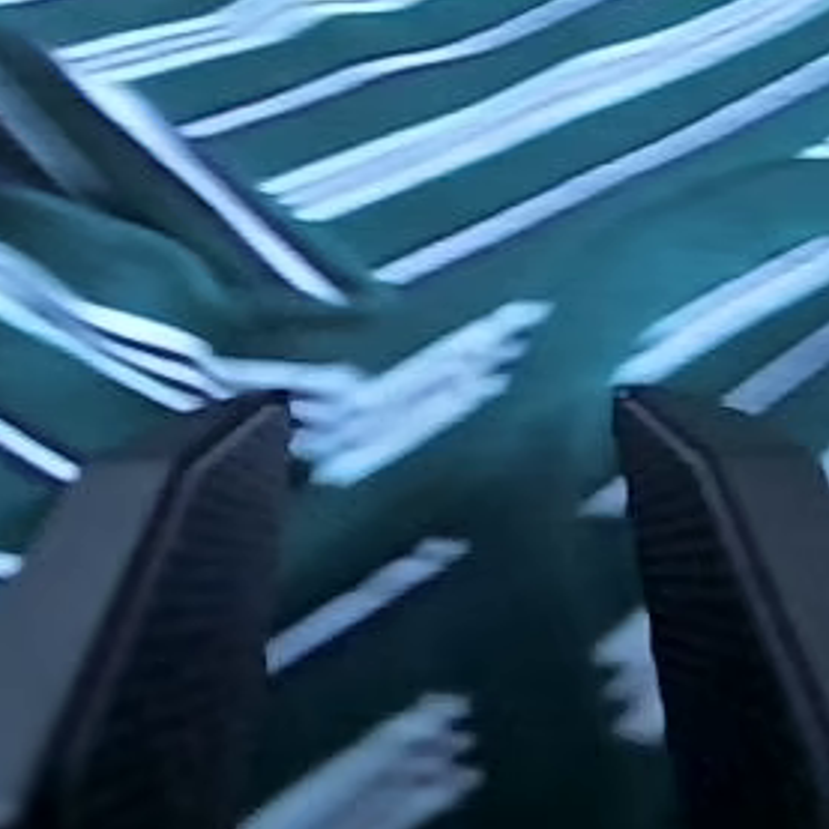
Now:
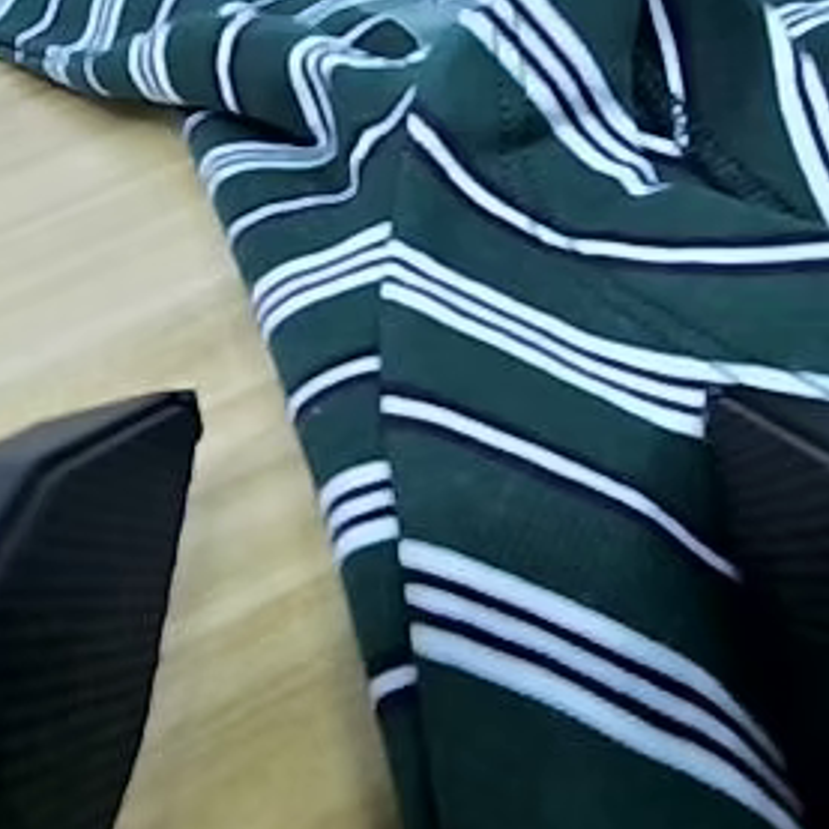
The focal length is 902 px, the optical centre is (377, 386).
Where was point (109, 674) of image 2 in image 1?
on the gripper
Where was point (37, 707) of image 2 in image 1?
on the gripper
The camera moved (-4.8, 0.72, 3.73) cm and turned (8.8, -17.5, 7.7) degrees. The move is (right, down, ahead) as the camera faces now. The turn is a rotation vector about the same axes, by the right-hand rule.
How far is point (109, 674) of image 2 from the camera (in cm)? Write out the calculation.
In image 1: it moves with the camera, so can't triangulate
Depth by eye: about 7.6 cm
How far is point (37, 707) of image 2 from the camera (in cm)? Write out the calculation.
In image 1: it moves with the camera, so can't triangulate
Depth by eye: about 6.6 cm
